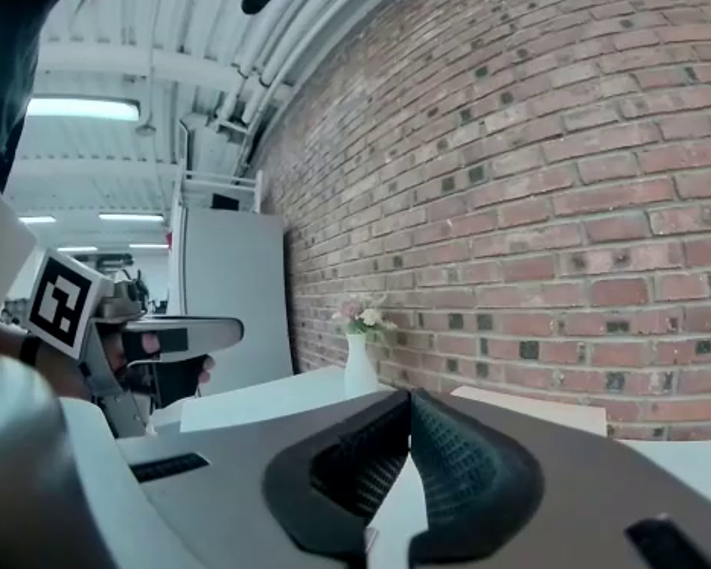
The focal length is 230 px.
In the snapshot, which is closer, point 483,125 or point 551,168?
point 551,168

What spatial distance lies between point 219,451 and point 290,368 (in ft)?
4.502

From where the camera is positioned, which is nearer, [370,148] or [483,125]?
[483,125]

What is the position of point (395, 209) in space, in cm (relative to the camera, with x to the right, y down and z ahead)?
(12.1, -24.2, 70.9)

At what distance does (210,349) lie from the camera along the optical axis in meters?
0.201

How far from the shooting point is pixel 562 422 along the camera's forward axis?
0.279 metres

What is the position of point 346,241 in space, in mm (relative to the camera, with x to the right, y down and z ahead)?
(-39, -175, 938)

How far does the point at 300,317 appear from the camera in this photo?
1337 millimetres

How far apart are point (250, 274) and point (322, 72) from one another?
134.2cm

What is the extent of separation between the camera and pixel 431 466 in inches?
3.19

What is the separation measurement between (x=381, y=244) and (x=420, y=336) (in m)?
0.332

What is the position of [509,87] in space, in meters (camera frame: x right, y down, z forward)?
(0.355, -0.498, 0.378)

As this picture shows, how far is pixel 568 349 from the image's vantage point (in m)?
0.333

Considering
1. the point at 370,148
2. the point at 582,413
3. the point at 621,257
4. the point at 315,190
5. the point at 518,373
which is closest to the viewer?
the point at 621,257

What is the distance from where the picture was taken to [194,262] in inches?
41.35

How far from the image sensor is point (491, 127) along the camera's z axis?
43.4cm

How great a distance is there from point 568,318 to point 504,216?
0.263 metres

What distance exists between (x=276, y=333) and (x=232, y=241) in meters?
0.539

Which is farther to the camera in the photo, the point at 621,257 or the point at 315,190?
the point at 315,190

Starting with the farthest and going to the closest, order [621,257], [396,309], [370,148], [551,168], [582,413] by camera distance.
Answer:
[370,148] → [396,309] → [551,168] → [582,413] → [621,257]

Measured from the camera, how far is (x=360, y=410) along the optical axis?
0.091 meters

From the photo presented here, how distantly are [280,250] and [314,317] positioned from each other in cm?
43.5

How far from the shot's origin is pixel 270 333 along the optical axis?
4.134 ft
